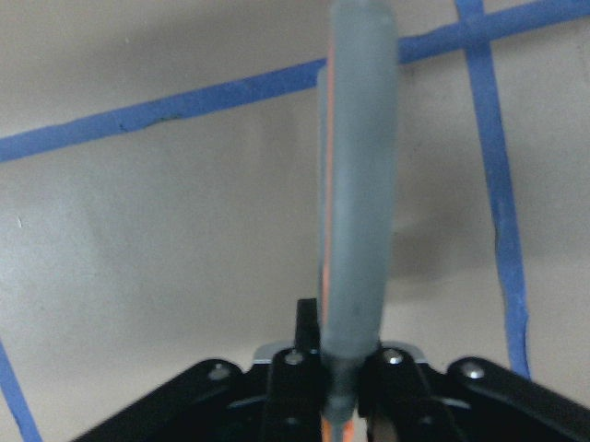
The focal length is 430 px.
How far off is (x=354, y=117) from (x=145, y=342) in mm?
166

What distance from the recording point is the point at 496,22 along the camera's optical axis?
0.178 metres

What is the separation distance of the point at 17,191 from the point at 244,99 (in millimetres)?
115

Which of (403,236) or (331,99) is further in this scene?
(403,236)

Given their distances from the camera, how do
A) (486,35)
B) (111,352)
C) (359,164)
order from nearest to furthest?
(359,164) < (486,35) < (111,352)

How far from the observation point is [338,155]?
0.099 metres

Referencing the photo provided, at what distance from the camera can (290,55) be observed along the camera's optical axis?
18.4 cm

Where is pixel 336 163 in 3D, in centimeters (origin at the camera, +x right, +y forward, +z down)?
(0.9, 10.1, -1.3)

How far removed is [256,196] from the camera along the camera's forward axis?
0.638 ft

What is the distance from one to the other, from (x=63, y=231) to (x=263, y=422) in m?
0.160

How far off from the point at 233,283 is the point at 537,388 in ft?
0.442

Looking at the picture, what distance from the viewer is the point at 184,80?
18.7cm

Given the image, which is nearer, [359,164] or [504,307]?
[359,164]

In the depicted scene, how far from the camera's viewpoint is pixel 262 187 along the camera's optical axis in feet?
0.635

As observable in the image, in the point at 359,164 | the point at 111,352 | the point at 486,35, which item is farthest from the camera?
the point at 111,352

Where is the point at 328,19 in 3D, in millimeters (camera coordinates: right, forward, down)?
(13, 181, -85)

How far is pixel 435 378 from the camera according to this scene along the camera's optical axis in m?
0.111

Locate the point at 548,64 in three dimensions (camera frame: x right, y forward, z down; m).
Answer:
(0.106, 0.180, -0.066)

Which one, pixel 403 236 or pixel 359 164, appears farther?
pixel 403 236

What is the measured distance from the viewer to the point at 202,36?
0.184 m

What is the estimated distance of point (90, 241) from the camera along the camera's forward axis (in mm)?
201

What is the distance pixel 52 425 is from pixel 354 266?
20.6 centimetres

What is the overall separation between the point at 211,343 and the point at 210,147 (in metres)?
0.094
